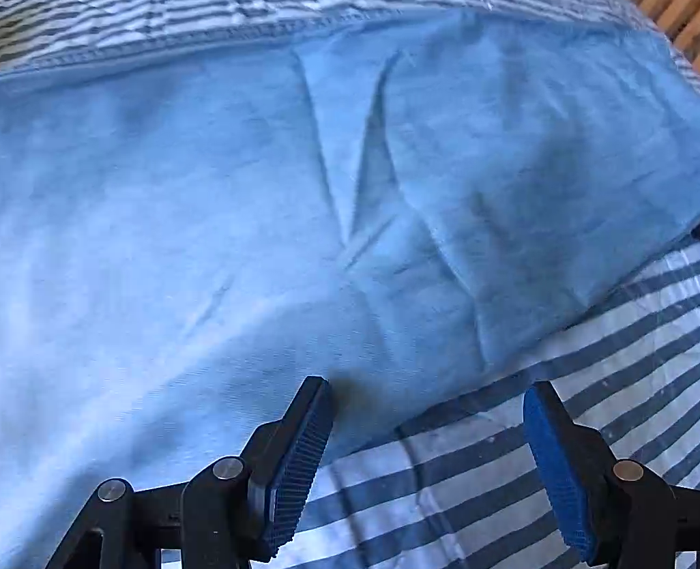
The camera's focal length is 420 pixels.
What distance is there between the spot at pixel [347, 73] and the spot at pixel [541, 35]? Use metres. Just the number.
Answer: 0.22
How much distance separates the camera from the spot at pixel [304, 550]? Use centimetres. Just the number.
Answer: 15
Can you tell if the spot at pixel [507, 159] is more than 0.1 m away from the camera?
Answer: yes
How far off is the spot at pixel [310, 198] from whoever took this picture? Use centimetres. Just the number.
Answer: 21
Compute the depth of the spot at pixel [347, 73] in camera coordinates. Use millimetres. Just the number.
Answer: 245
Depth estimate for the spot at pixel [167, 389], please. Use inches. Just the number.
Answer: 6
